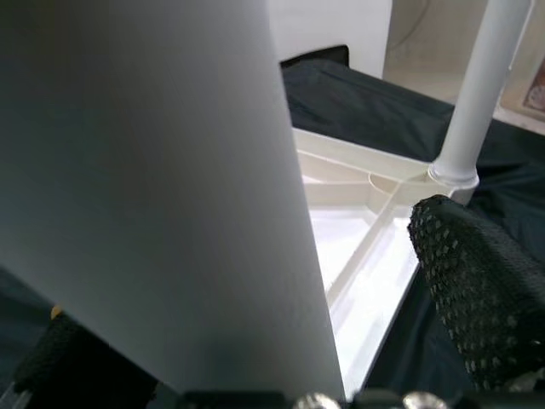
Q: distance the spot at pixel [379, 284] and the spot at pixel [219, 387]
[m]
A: It comes to 0.276 meters.
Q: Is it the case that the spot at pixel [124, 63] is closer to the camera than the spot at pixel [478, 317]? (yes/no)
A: yes
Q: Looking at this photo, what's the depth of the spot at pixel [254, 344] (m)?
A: 0.069 meters.
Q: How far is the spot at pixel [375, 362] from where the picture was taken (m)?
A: The camera is 0.272 meters from the spot at pixel [375, 362].
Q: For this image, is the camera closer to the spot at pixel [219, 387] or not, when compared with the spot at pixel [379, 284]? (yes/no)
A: yes
